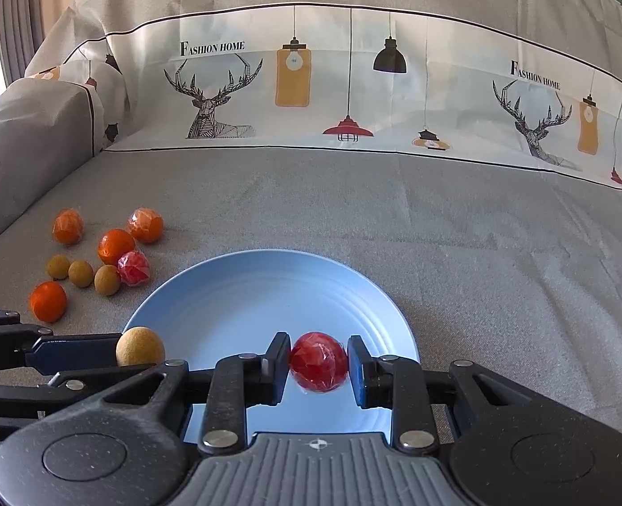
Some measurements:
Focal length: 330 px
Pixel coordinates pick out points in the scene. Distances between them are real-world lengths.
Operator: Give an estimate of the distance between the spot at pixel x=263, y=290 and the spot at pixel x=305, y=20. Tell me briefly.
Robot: 483 mm
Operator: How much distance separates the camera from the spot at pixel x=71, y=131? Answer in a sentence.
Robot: It's 392 mm away.
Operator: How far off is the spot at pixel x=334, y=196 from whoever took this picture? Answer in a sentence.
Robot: It's 380 mm away.
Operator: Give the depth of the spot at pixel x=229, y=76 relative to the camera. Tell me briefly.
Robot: About 536 mm.
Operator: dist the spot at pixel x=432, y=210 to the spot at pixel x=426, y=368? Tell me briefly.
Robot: Around 202 mm.
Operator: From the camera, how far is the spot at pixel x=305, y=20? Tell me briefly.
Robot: Roughly 476 mm from the viewpoint.
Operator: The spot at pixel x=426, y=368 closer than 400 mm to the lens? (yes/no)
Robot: Yes.
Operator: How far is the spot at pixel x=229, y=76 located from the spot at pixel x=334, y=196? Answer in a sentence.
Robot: I'd say 350 mm.
